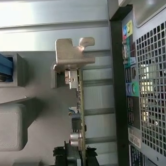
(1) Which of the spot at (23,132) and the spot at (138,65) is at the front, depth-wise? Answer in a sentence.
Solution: The closer one is the spot at (23,132).
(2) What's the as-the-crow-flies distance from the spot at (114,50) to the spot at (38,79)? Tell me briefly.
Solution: About 0.106 m.
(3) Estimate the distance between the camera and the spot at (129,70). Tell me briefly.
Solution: Estimated at 0.237 m.
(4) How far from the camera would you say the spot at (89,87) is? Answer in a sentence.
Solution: The spot at (89,87) sits about 0.265 m away.
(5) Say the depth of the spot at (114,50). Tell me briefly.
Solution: Maybe 0.252 m.
